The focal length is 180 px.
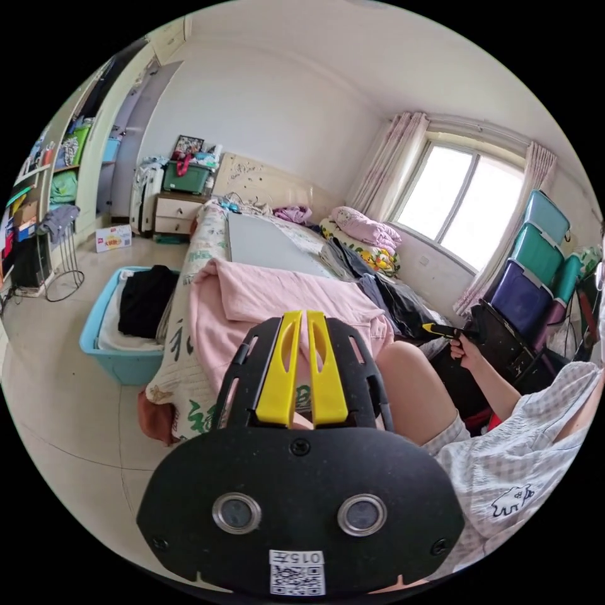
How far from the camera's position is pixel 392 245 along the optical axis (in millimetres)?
1845

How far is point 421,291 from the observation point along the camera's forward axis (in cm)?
189.9

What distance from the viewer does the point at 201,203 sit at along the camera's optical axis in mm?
1519

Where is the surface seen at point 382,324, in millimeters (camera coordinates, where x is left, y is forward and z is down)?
(-317, 665, 64)

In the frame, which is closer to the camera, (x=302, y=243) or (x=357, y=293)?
(x=357, y=293)

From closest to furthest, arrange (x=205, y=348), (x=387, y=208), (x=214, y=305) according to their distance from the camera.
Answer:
(x=205, y=348), (x=214, y=305), (x=387, y=208)

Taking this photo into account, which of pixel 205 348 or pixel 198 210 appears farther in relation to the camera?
pixel 198 210

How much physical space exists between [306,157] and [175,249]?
2.287m

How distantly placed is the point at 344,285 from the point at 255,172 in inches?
92.10

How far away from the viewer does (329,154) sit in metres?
2.196

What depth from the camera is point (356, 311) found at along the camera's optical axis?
23.82 inches

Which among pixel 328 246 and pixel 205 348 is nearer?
pixel 205 348

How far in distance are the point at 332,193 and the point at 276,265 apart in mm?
2738

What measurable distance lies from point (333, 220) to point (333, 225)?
0.349ft

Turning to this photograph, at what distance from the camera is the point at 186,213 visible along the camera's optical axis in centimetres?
149.8

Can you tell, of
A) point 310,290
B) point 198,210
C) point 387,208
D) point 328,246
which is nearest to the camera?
point 310,290

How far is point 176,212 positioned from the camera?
1433 mm

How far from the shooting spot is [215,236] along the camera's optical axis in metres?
0.913

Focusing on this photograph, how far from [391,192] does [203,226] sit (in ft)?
8.172

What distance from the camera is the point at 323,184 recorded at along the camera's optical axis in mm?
2578

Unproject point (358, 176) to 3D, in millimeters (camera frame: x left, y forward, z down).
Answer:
(-989, 2600, -2390)

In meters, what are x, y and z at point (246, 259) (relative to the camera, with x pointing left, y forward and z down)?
(0.252, 0.728, -0.210)

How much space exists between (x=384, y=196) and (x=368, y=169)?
2.349 feet
